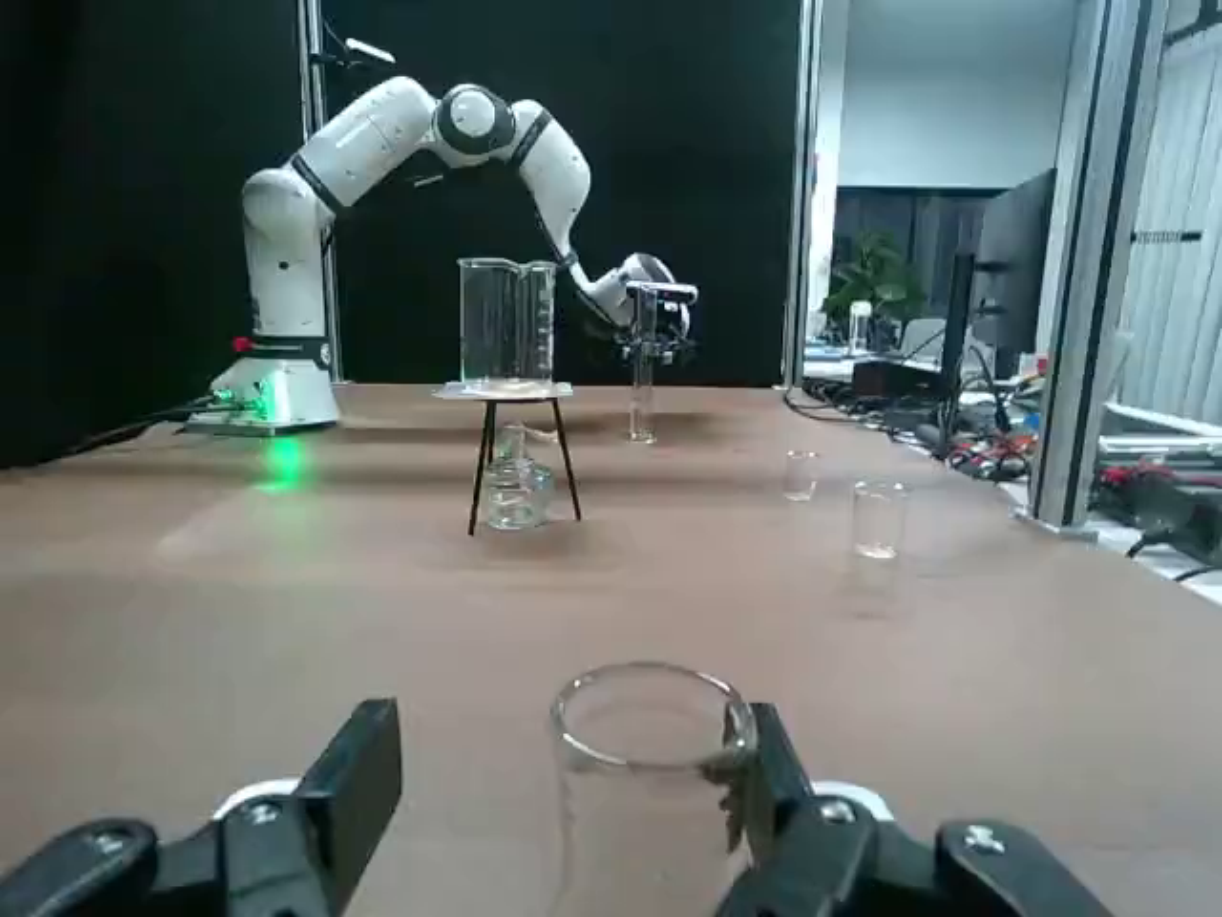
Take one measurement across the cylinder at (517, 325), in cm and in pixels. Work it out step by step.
Actual size ≈ 8.6 cm
Endpoints: (461, 325), (552, 325)
Size in the image = 552 - 461 = 91 px
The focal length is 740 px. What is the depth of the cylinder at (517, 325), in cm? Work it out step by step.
Depth = focal length * actual size / size in the image = 740 * 8.6 / 91 = 69.9 cm
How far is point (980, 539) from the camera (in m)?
0.700
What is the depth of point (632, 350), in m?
1.204
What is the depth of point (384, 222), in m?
1.781
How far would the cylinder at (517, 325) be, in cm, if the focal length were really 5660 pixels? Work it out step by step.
Depth = focal length * actual size / size in the image = 5660 * 8.6 / 91 = 534.9 cm
